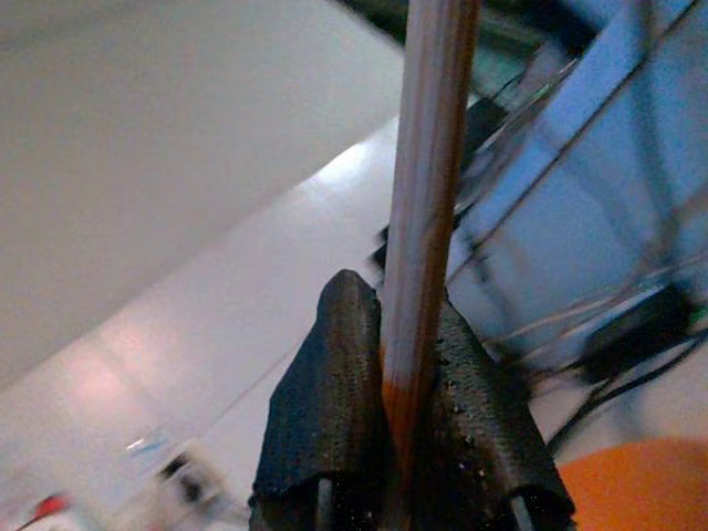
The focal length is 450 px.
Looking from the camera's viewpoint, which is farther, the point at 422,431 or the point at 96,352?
the point at 96,352

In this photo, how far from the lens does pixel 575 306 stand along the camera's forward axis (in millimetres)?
517

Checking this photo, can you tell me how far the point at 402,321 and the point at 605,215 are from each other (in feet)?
1.411

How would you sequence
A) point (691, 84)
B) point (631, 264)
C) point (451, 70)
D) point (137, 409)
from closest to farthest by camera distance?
point (451, 70)
point (691, 84)
point (631, 264)
point (137, 409)

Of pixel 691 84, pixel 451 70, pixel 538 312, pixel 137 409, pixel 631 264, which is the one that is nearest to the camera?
pixel 451 70

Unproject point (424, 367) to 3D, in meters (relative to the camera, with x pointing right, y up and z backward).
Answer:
(0.010, -0.016, -0.064)

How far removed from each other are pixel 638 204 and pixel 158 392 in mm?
778

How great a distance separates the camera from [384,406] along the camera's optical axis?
6.5 centimetres

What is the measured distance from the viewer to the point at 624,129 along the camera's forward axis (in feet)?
1.173

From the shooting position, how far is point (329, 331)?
70 millimetres

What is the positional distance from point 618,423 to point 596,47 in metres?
0.329

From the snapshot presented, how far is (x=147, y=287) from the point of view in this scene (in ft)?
2.836

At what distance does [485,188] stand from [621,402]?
0.837 feet

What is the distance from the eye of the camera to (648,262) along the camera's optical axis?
420 mm

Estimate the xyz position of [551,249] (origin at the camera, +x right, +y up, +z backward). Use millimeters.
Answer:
(221, 10, -490)

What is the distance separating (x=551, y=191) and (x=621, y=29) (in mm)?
158

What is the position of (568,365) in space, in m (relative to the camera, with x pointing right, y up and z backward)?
(0.271, -0.137, -0.553)

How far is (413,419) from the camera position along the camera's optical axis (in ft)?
0.213

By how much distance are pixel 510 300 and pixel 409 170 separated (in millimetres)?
573

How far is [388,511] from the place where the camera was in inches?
2.54

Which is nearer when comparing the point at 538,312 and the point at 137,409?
the point at 538,312

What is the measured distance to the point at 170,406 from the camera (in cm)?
77.2
